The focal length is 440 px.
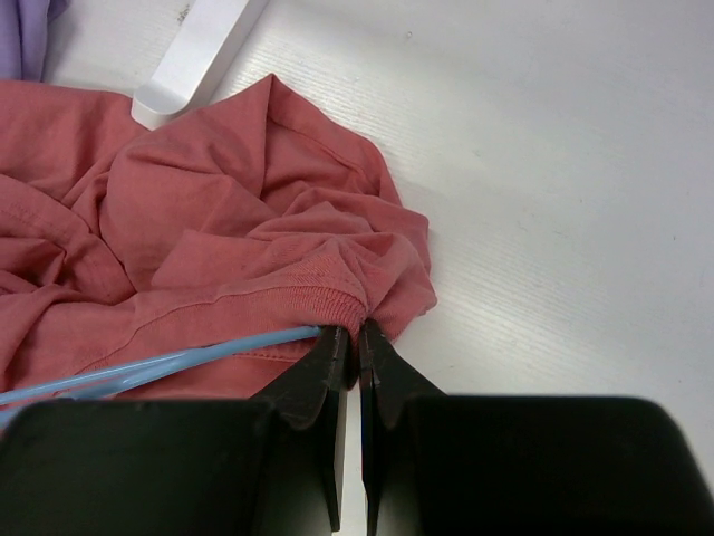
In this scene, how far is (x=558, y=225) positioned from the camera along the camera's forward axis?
267mm

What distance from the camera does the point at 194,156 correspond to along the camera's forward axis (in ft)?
0.74

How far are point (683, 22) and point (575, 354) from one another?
0.21 m

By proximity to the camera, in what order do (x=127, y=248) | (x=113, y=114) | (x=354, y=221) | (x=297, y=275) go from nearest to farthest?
(x=297, y=275) → (x=354, y=221) → (x=127, y=248) → (x=113, y=114)

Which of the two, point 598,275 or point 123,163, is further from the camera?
point 598,275

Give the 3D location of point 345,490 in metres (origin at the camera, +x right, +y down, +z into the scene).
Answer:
(-0.005, 0.142, 0.277)

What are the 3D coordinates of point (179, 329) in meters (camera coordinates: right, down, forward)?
(-0.069, 0.025, 0.174)

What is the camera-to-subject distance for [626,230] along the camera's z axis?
0.27 m

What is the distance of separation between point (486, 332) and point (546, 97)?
0.15 meters

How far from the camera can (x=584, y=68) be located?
26.5 cm

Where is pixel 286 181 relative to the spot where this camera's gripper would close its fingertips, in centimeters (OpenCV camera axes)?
(-3.8, -6.9, 9.9)

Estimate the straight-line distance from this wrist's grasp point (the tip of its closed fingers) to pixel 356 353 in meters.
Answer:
0.02

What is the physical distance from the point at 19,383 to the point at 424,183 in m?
0.24

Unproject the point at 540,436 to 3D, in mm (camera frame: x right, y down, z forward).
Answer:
(14, 12, 32)

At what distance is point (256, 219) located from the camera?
0.741ft

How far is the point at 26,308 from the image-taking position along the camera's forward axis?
0.21 meters

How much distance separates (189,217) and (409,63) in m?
0.16

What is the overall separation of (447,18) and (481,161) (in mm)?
91

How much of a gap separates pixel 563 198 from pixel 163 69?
255mm

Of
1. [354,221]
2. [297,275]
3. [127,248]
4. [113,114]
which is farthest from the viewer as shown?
[113,114]

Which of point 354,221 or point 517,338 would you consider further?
point 517,338

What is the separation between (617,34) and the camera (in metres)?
0.26

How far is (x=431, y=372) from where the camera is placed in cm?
27.4

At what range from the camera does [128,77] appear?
11.15 inches

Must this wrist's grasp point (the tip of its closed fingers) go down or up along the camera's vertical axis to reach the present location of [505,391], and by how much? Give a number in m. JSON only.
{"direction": "down", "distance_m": 0.057}

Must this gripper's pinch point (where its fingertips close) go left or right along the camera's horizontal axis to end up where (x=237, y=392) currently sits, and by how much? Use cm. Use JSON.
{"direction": "left", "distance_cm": 4.3}

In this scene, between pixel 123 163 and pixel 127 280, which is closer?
pixel 123 163
